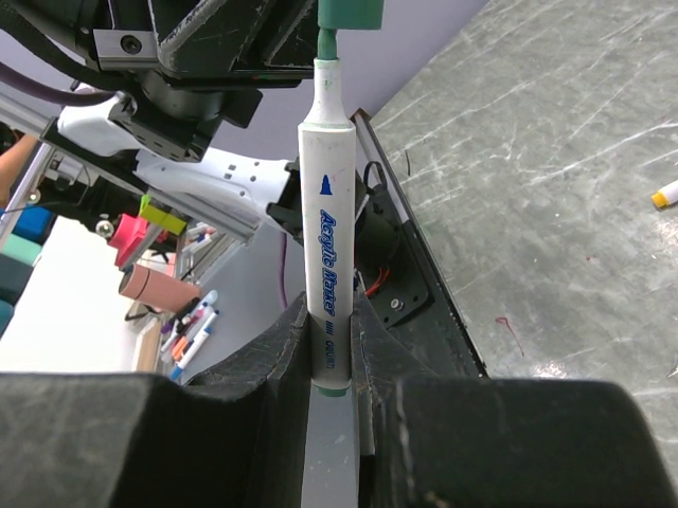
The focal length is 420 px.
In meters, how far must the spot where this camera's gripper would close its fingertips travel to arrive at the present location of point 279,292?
0.482

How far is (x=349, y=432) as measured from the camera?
1.366ft

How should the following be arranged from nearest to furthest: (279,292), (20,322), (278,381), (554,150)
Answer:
1. (278,381)
2. (554,150)
3. (279,292)
4. (20,322)

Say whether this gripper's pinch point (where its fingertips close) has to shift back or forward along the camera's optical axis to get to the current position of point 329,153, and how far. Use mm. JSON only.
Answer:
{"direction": "back", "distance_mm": 52}

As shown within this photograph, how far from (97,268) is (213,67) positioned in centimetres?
281.7

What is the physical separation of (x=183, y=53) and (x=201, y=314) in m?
0.678

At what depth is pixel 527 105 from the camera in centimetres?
43.7

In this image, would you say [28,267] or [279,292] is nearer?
[279,292]

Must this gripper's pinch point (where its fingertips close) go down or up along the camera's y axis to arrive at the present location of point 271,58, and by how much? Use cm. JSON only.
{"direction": "up", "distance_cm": 8.1}

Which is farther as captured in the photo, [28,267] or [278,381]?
[28,267]

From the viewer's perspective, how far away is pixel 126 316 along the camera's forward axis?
2452 millimetres

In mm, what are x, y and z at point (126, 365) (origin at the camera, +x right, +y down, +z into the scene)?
(-1212, 627, 2269)

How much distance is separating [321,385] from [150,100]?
20.2cm

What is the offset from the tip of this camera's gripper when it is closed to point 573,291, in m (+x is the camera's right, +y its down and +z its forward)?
(0.182, 0.013, 0.172)

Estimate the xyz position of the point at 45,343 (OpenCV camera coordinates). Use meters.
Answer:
(-1.516, 0.461, 2.064)

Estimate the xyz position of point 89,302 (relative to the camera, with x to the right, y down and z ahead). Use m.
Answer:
(-1.476, 0.289, 2.363)

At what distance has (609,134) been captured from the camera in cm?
35.5

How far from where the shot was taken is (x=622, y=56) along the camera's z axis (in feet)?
1.245

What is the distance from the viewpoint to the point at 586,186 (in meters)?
0.351

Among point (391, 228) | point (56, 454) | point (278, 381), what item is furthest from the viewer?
point (391, 228)

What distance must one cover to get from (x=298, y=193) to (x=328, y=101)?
12.24 inches

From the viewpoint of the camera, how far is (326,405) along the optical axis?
45.5cm

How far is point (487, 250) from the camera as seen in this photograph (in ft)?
1.298

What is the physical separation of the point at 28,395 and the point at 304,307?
0.303ft

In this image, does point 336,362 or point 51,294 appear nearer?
point 336,362

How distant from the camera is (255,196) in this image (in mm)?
408

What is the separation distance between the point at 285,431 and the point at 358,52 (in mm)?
629
